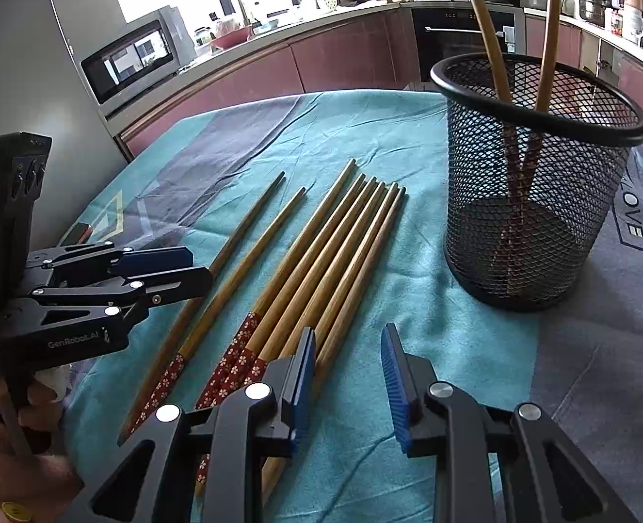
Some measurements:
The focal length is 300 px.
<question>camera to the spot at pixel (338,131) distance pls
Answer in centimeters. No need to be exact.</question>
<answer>27 cm.</answer>
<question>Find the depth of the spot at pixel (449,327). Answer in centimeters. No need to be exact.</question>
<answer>12 cm.</answer>
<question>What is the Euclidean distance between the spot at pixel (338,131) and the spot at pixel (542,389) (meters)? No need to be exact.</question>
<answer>0.26 m.</answer>
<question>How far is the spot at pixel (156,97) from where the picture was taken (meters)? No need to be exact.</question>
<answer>0.57 m.</answer>
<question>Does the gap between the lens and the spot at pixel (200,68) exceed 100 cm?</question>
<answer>No.</answer>
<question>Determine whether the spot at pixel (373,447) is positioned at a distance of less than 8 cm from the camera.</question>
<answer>No.</answer>
